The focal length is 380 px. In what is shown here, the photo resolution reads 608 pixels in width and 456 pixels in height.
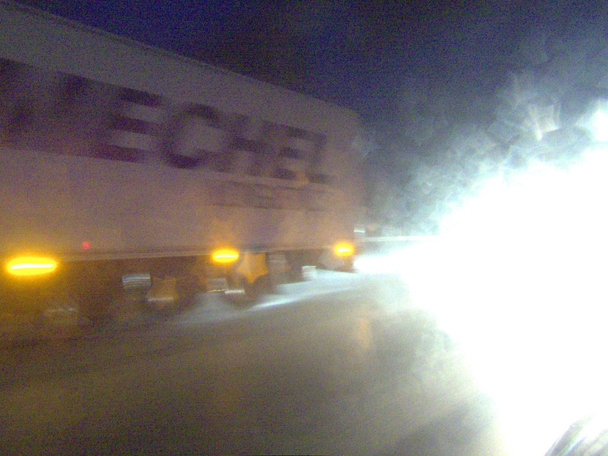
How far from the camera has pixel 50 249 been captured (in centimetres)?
455

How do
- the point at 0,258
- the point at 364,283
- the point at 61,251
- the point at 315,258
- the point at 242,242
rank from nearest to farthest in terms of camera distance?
1. the point at 0,258
2. the point at 61,251
3. the point at 242,242
4. the point at 315,258
5. the point at 364,283

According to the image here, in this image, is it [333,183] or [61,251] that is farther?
[333,183]

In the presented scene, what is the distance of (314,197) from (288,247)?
1199mm

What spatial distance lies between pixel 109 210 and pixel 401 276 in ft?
27.6

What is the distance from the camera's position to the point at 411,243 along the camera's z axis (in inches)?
1212

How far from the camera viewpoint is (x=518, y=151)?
57.3 m

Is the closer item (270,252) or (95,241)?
(95,241)

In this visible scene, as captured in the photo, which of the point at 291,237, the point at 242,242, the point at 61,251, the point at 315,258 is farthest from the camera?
the point at 315,258

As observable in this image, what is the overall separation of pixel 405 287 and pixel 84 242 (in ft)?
23.3

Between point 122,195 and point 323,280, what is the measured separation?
4.17 meters

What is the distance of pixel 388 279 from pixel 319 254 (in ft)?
11.8

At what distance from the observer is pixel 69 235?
15.3 ft

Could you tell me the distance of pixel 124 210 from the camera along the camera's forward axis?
205 inches

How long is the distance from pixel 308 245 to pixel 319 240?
334 millimetres

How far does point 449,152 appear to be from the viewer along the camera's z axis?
208 feet

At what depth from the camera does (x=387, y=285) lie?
31.2 feet

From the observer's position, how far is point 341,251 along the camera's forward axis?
8.02m

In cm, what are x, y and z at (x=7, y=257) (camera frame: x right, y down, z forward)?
(-343, 33, 425)

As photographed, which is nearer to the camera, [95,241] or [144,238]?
[95,241]

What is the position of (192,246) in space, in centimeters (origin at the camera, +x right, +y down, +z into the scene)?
(-174, 28, 582)

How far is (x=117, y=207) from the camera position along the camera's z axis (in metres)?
5.11

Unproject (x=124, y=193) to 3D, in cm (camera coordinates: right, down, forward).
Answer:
(-251, -46, 519)
